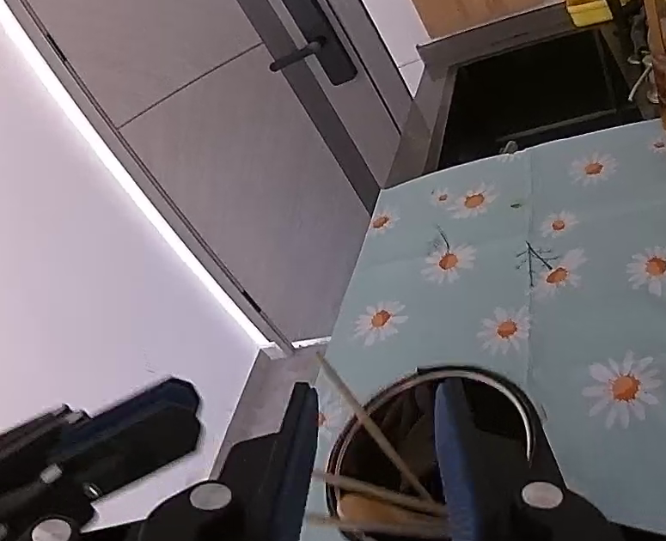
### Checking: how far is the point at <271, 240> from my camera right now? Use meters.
1.671 meters, roughly.

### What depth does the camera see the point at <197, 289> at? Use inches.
Maybe 72.8 inches.

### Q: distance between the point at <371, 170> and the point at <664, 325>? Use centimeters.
Around 107.0 centimeters, point to point.

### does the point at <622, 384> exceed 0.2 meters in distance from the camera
yep

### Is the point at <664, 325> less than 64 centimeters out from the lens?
yep

